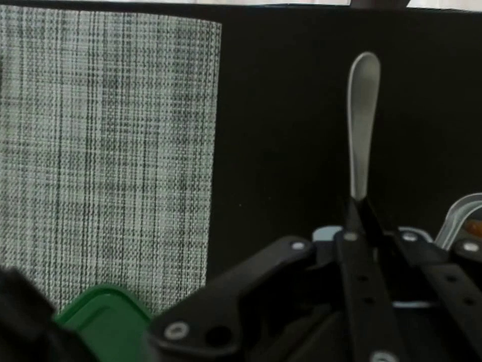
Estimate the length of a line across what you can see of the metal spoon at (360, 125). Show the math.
Actual size ≈ 1.3 cm
Opposite edges: (347, 124), (373, 127)
Size in pixels = √((373 − 347)² + (127 − 124)²) = 26 px
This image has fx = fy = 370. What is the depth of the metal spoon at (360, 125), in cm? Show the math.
Distance from the camera = focal length × actual size ÷ size in pixels = 370 × 1.3 ÷ 26 = 18.5 cm
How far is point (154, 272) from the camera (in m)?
0.25
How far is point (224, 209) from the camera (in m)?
0.25
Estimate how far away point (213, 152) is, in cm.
24.4
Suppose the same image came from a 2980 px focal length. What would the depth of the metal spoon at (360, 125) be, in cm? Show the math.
Distance from the camera = focal length × actual size ÷ size in pixels = 2980 × 1.3 ÷ 26 = 149.0 cm
